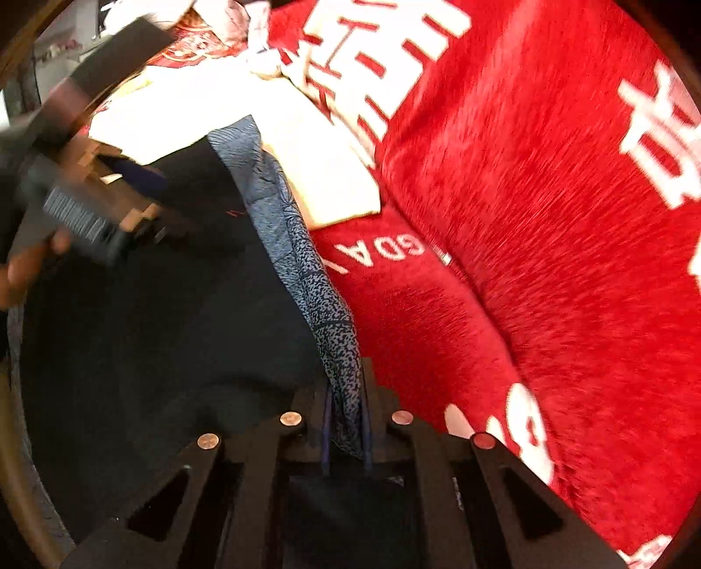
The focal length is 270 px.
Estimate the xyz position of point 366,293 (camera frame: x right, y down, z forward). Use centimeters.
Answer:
(1.8, -0.4, 22.9)

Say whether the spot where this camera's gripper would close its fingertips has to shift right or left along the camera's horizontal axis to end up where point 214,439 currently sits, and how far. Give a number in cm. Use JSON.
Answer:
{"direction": "left", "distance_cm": 3.7}

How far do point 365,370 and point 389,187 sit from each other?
0.275 meters

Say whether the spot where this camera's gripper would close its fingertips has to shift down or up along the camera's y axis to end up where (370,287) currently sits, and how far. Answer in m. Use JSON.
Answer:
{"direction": "up", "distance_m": 0.046}

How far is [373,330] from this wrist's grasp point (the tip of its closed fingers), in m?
0.085

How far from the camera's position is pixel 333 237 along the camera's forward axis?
25.8 centimetres

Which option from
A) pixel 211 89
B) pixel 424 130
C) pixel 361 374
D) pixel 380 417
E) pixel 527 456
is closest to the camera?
pixel 380 417

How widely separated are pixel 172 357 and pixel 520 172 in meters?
0.296

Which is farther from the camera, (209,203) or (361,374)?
(209,203)

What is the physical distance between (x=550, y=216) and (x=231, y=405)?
0.263 meters

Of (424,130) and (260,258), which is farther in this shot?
(424,130)

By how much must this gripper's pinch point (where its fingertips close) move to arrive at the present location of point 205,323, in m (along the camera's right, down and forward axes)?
(-0.086, -0.021, 0.021)

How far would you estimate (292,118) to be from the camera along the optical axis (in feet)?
1.107

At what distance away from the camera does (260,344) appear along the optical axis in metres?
0.152

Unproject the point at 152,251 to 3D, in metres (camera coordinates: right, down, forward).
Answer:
(-0.145, -0.036, 0.164)

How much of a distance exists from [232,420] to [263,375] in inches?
1.23

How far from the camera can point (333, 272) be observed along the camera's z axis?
0.231 m

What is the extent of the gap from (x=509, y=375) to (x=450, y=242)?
0.155 metres

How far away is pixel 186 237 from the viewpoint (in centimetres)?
17.9

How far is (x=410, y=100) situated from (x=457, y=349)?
296mm

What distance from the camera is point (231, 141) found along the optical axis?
0.232 metres

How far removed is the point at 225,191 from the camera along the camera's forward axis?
211mm

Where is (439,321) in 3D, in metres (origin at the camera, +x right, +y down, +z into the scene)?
(0.087, 0.021, 0.235)

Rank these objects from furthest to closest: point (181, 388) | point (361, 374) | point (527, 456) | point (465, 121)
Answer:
point (465, 121) > point (527, 456) > point (181, 388) > point (361, 374)

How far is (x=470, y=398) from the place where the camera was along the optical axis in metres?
0.203

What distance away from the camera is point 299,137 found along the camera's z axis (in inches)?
12.58
